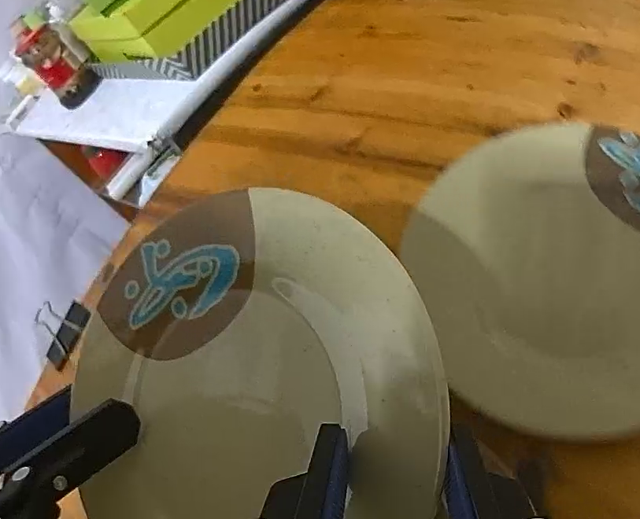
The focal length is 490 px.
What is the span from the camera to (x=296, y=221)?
148 millimetres

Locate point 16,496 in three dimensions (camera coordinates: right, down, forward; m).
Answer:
(-0.093, 0.065, 0.111)

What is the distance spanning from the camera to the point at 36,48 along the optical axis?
21.37 inches

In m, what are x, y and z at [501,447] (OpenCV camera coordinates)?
(0.068, 0.071, 0.164)

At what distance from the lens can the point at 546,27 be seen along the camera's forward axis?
28.4cm

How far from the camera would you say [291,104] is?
34.9cm

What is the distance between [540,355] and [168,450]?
141mm

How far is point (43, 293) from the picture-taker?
1061mm

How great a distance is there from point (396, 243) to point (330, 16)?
0.280 metres

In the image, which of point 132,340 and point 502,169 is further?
point 502,169

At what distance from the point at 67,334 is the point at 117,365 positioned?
197 mm

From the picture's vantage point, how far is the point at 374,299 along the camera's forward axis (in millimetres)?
128

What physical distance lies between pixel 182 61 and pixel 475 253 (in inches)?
14.53

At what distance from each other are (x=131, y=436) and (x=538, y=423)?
14.3 cm

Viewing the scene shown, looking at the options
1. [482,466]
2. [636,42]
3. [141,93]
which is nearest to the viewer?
[482,466]

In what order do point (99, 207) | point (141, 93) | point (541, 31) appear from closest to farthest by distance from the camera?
point (541, 31) < point (141, 93) < point (99, 207)

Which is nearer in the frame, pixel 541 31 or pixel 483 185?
pixel 483 185

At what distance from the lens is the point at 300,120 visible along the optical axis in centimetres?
33.0

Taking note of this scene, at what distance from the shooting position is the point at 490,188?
21.2cm

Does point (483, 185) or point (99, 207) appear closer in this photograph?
point (483, 185)

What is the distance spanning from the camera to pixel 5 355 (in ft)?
3.298

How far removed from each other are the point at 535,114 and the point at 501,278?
0.113 metres

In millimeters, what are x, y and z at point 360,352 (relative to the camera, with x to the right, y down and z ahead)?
(11, 25, 128)
